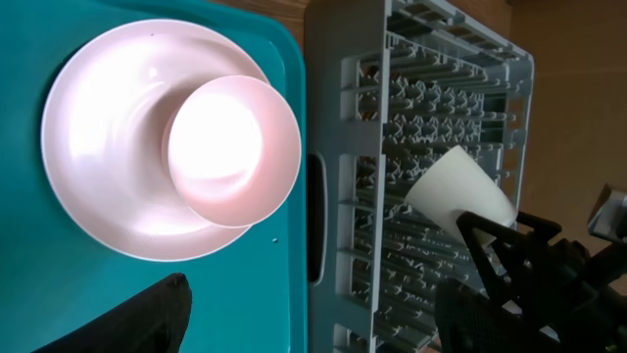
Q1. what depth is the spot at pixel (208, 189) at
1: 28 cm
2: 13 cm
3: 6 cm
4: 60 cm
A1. 1

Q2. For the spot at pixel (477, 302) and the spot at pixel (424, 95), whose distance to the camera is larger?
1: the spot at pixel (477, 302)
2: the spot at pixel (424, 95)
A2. 2

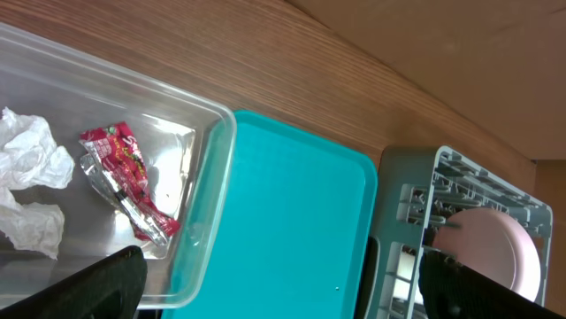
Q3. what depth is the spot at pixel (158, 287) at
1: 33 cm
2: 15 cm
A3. 1

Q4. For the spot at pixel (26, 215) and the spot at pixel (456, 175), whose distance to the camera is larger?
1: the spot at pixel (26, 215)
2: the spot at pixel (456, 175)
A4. 2

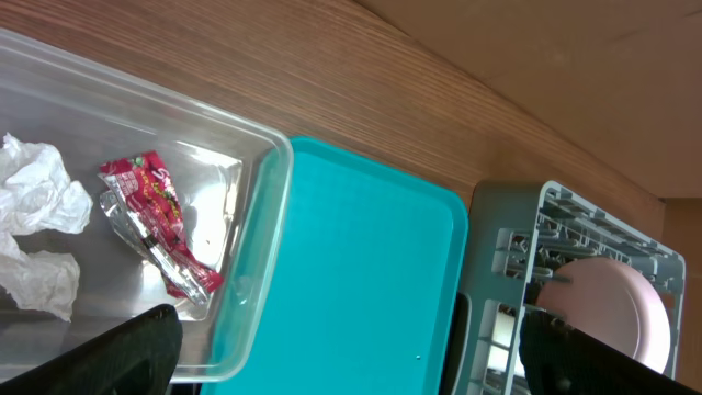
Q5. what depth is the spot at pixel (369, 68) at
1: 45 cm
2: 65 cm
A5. 1

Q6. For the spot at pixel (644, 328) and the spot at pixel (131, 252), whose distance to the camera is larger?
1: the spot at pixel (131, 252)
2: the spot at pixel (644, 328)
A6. 2

